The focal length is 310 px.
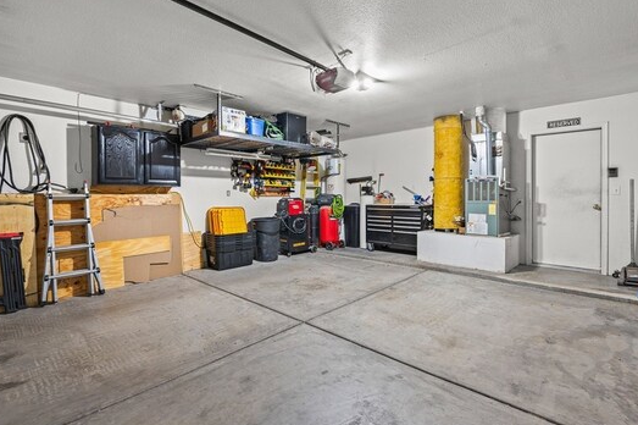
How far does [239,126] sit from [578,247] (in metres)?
5.52

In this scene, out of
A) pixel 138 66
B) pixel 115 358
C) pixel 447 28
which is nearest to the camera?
pixel 115 358

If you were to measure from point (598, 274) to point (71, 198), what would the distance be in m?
7.38

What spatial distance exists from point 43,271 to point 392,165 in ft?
20.7

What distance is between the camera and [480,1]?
7.85 feet

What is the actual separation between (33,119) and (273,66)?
3.19 m

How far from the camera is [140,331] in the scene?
269cm

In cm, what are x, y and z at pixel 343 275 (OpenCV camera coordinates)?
(34, 93, 474)

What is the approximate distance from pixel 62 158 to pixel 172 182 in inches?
55.4

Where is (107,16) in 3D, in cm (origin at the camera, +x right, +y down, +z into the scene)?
(-171, -158, 235)

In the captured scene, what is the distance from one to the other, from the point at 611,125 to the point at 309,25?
4841mm

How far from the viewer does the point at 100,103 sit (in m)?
4.25

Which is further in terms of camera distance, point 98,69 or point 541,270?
point 541,270

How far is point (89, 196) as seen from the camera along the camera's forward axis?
381 cm

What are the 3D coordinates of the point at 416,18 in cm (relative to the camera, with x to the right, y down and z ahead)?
(78, -158, 258)

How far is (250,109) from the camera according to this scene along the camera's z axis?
522 centimetres

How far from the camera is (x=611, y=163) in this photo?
15.8 feet

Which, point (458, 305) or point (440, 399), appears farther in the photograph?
point (458, 305)

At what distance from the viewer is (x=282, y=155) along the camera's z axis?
6504 millimetres

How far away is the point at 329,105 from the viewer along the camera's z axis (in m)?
5.00

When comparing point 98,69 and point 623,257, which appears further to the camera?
point 623,257

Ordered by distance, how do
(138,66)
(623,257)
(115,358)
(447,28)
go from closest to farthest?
1. (115,358)
2. (447,28)
3. (138,66)
4. (623,257)

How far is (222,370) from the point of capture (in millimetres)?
2114
